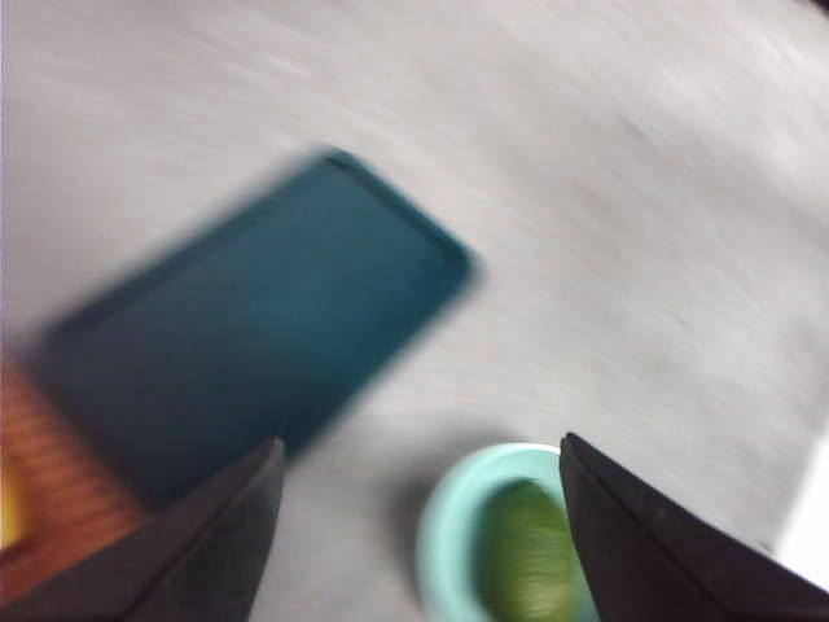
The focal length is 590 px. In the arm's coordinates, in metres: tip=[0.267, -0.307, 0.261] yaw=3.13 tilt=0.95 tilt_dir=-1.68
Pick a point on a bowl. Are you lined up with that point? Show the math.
Bowl: pixel (450, 518)
Where the gripper would land if lowered straight down: (371, 607)
Offset right in the picture ≈ 0.043 m
Offset up in the picture ≈ 0.045 m
Picture right, in the arm's axes = (cos(yaw), sin(yaw)) = (cos(3.13), sin(3.13)) = (-1.000, 0.012)
Picture up, in the arm's axes = (-sin(yaw), cos(yaw)) = (-0.012, -1.000)
Move = offset right × picture right + offset up × picture up = 0.043 × (-1.000, 0.012) + 0.045 × (-0.012, -1.000) = (-0.044, -0.044) m
Goal = tip + move = (0.267, -0.307) + (-0.044, -0.044) = (0.223, -0.351) m
Distance to move = √((-0.044)² + (-0.044)²) = 0.062 m
Lined up (within 0.02 m)? 0.062 ≥ 0.02, so no
